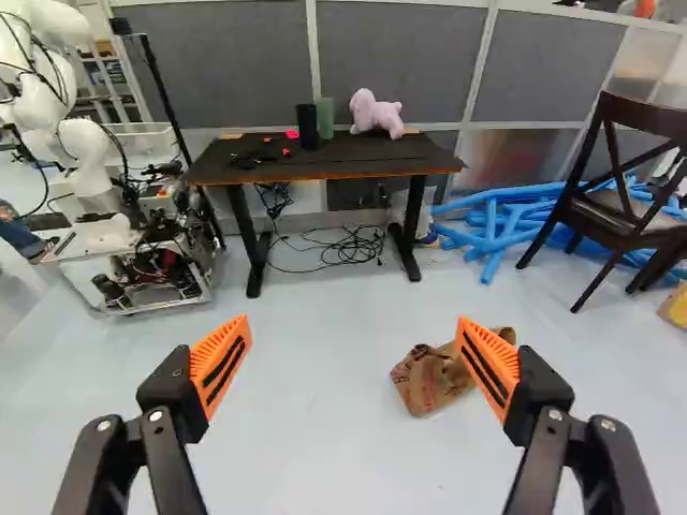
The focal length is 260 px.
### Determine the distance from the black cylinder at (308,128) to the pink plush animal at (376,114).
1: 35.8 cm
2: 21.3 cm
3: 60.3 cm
1

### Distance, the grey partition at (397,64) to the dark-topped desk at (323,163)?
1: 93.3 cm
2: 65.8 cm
2

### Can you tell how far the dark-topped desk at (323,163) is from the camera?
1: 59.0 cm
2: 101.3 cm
2

